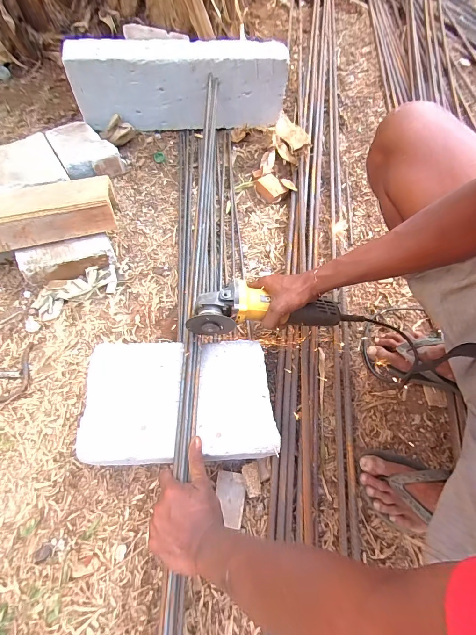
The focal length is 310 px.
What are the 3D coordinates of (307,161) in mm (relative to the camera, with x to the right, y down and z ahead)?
(200, -451, 905)

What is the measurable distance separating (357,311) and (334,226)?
0.264 meters

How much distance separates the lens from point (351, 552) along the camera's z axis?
1.665 feet

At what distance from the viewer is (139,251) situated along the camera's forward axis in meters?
0.837

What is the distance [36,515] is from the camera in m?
0.538

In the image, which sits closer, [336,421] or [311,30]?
[336,421]

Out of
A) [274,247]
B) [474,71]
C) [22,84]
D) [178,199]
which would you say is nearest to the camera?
[274,247]

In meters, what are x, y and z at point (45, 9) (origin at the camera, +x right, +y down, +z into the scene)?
(-0.648, -1.037, 1.056)

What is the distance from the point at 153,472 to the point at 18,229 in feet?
1.934

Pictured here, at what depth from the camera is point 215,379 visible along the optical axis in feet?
1.824

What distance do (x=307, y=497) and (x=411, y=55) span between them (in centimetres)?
176.7

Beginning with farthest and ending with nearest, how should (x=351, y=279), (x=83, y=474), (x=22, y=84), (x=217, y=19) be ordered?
(x=22, y=84), (x=217, y=19), (x=83, y=474), (x=351, y=279)

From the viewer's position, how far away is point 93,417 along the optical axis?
0.526 meters

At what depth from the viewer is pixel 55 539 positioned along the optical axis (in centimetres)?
52.0

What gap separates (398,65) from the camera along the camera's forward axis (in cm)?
132.8

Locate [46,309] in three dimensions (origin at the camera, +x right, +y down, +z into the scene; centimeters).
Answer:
(-45.2, -1.9, 73.9)

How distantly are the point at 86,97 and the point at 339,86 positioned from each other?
0.936 metres

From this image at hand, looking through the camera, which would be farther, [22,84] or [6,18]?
[22,84]

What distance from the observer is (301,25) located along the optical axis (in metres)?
1.373

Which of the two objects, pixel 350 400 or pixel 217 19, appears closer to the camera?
pixel 350 400

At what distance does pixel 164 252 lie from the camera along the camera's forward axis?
2.726 feet

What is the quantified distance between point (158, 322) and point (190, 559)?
461 mm

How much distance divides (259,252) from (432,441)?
0.565 meters
